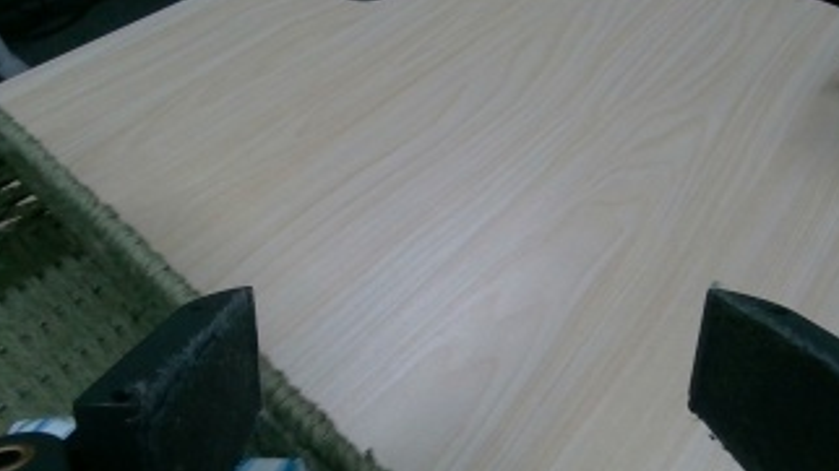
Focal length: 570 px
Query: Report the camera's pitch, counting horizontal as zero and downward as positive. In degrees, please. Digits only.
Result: 50
